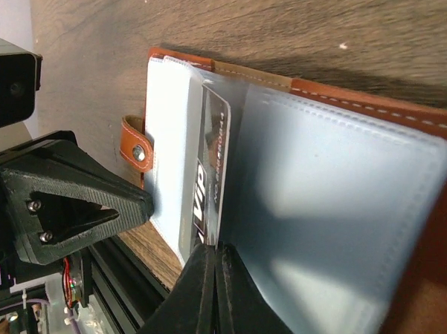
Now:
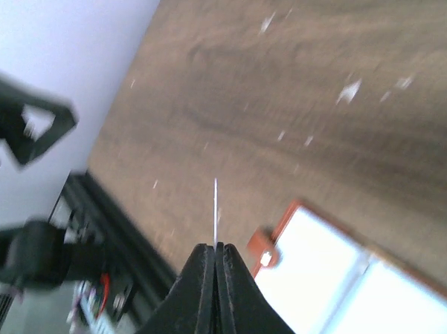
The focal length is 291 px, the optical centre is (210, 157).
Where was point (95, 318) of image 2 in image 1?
[79, 304]
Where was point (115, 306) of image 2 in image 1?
[80, 286]
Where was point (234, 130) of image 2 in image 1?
[94, 10]
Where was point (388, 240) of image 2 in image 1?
[269, 1]
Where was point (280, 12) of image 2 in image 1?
out of view
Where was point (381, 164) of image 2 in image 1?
out of view
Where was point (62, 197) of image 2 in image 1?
hidden
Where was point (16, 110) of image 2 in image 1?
moved
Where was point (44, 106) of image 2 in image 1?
moved
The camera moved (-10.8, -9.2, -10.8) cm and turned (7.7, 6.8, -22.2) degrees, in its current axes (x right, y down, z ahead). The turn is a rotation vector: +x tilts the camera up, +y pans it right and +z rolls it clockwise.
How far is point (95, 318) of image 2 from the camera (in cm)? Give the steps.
In image 1: (79, 304)
Lens distortion: small
Corrected for the turn = (79, 304) rotated by (-7.7, -6.8, 22.2) degrees = (-39, 291)
Shift in x = -39 - 95 = -134 px
Pixels from centre = -39 - 210 = -249 px
Depth = (focal length · move right - pixels from centre · move ahead) / shift = (291 · (-10.8) - (-249) · (-10.8)) / (-134) = (-3142.8 - 2689.2) / (-134) = -5832 / (-134) = 43.5 cm
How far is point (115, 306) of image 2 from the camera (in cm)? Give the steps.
In image 1: (80, 286)
Lens distortion: small
Corrected for the turn = (80, 286) rotated by (-7.7, -6.8, 22.2) degrees = (-27, 271)
Shift in x = -27 - 115 = -142 px
Pixels from centre = -27 - 210 = -237 px
Depth = (focal length · move right - pixels from centre · move ahead) / shift = (291 · (-10.8) - (-237) · (-10.8)) / (-142) = (-3142.8 - 2559.6) / (-142) = -5702.4 / (-142) = 40.2 cm
